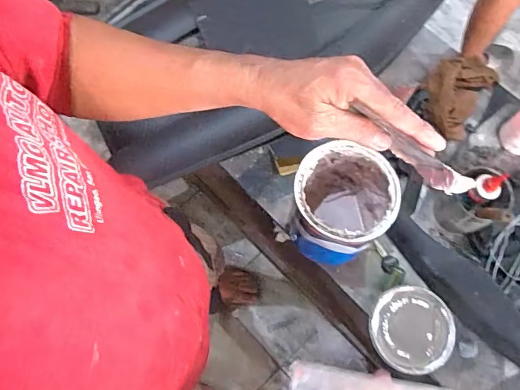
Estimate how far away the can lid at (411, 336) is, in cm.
81.8
